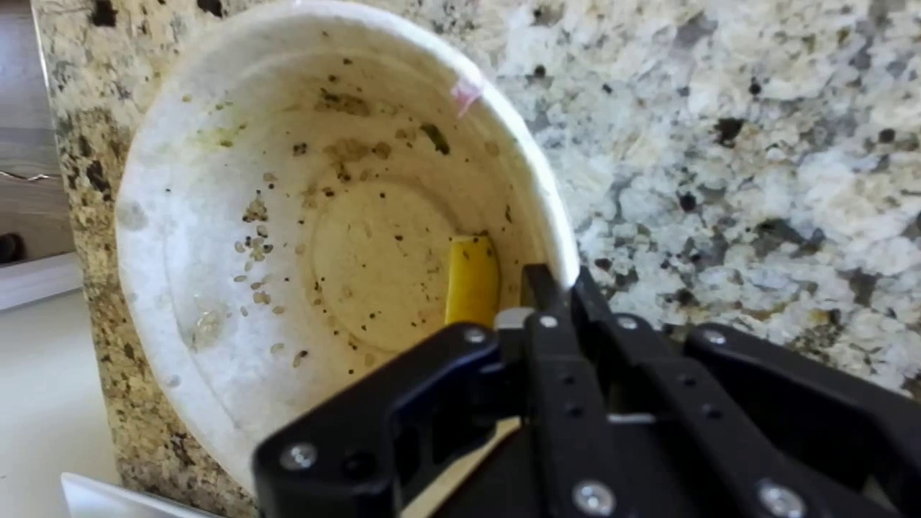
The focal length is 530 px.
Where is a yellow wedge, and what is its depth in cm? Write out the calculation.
Position in the image: (470, 283)
Opposite edges: (448, 277), (500, 281)
Size in the image = √((500 - 448)² + (281 - 277)²) = 52 px
Real size ≈ 2.1 cm
Distance = focal length × real size / size in the image = 530 × 2.1 / 52 = 21.4 cm
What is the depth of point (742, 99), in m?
0.185
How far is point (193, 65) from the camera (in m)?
0.178
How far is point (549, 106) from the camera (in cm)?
21.1
